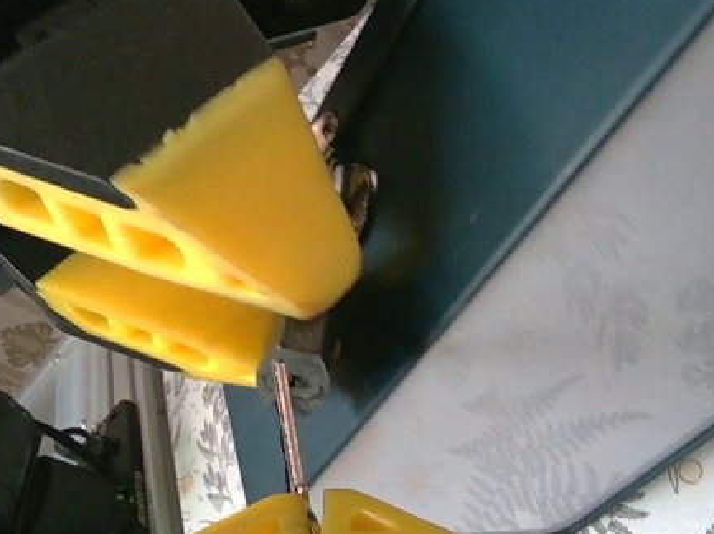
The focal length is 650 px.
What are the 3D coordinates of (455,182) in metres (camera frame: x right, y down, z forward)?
(0.018, -0.016, 0.124)

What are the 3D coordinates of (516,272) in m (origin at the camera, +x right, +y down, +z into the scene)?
(0.028, 0.001, 0.116)

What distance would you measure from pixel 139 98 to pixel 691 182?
92 millimetres

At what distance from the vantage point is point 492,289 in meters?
0.117

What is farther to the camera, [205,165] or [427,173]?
[427,173]

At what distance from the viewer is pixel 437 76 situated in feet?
0.441

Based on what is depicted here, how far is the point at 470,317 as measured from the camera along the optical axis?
12.1 cm

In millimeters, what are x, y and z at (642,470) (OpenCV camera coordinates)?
(86, 62, 201)

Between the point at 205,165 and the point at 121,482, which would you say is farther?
the point at 121,482

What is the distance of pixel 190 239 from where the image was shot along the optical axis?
9.6 centimetres

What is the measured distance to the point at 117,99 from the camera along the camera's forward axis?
9.8 centimetres

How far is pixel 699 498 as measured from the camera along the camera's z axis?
207mm

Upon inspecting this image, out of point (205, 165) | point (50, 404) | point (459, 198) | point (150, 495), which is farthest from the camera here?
point (50, 404)

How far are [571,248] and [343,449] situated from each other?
0.066 metres

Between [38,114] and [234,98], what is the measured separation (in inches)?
1.19

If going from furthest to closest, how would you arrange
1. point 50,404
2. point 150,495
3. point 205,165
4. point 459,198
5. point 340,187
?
point 50,404 > point 150,495 > point 340,187 > point 459,198 > point 205,165

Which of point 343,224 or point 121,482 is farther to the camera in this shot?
point 121,482

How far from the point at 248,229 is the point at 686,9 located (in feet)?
0.229

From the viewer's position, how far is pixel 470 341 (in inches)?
4.99

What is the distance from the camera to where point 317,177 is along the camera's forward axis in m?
0.108

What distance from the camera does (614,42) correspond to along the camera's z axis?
10.1 cm

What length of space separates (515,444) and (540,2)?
103mm
